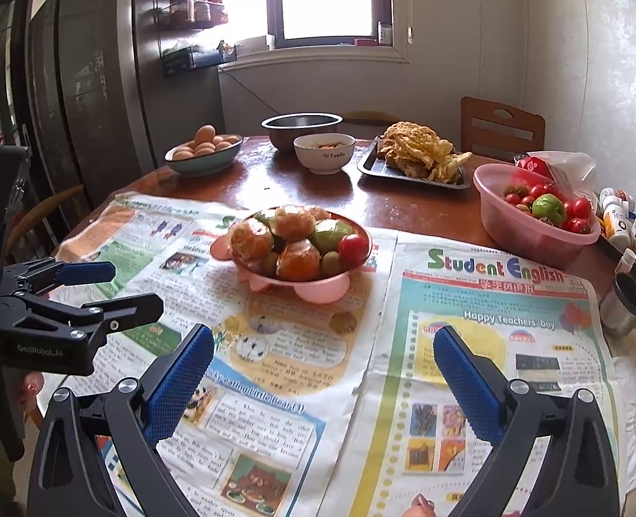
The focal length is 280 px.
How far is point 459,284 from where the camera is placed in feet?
0.844

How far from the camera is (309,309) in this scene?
24.5 cm

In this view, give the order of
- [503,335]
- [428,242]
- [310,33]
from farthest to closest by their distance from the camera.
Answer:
1. [310,33]
2. [428,242]
3. [503,335]

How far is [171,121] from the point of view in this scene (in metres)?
0.854

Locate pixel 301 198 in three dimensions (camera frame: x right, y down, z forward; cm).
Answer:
(-2.6, -9.3, 41.7)

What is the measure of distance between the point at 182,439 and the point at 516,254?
39.2 centimetres

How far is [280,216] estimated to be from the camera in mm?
265

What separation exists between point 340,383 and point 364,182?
1.159ft

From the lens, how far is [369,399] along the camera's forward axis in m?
0.176

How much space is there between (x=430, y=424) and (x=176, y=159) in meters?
0.610

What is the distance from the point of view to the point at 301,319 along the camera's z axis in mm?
235

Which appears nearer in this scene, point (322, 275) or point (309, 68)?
point (322, 275)

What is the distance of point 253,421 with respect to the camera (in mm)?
165

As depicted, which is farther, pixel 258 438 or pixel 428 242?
pixel 428 242

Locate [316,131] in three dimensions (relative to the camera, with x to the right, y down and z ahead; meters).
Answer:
(-0.005, -0.262, 0.528)

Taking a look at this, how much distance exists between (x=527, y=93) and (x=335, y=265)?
139.7 cm

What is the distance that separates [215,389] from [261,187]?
355 millimetres

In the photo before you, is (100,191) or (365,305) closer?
(365,305)

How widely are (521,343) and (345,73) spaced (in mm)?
1249

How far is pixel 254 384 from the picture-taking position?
189 mm

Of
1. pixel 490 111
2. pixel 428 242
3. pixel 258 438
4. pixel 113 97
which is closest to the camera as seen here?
pixel 258 438

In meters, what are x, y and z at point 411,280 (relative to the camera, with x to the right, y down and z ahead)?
(0.095, 0.023, 0.268)

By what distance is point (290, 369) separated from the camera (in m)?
0.199
